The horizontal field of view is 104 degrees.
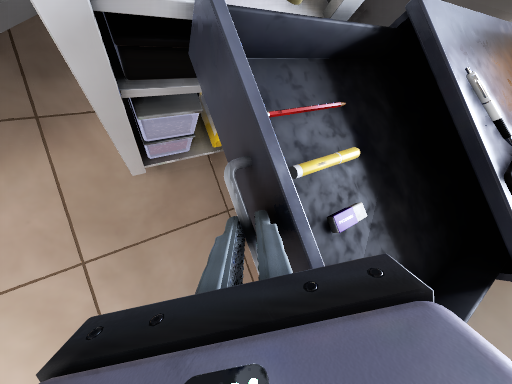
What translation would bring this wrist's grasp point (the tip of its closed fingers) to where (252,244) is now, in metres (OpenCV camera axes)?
(0.003, 0.013, -0.016)

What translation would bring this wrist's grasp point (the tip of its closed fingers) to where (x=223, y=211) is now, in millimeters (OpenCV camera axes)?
(-121, 45, 594)

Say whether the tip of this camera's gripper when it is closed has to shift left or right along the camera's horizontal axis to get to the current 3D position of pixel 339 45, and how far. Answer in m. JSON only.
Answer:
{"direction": "right", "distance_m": 0.133}

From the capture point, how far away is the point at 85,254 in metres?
0.585

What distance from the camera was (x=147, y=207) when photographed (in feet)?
2.210

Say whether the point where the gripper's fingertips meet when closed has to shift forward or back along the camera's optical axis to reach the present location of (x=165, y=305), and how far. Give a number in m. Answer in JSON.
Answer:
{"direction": "back", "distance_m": 0.114}

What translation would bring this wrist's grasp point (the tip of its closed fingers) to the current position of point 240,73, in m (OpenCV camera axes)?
(-0.007, -0.125, -0.024)

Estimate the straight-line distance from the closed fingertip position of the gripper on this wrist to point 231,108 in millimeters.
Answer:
110

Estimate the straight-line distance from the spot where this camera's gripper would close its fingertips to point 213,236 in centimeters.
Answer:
59.6

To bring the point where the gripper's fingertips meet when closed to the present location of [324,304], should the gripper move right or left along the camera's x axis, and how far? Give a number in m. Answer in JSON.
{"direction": "right", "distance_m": 0.025}

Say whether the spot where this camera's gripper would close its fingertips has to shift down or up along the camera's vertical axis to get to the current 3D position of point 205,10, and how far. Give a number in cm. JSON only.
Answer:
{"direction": "up", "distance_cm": 18.9}

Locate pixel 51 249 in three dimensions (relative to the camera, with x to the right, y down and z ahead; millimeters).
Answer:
(-573, 161, 558)

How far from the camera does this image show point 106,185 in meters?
0.639

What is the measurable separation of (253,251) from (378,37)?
0.390 m

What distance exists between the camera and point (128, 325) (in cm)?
6.4

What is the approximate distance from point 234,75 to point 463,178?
0.535m

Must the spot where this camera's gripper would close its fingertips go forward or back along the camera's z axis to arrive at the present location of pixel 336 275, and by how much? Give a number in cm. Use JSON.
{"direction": "back", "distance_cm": 11.8}

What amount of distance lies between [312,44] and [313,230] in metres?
0.257

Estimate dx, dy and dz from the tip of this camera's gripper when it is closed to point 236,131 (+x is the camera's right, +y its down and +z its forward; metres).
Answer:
(-0.013, -0.089, 0.007)

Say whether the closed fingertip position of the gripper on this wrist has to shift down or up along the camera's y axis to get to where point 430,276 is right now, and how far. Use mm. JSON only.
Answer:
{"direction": "down", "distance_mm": 108}
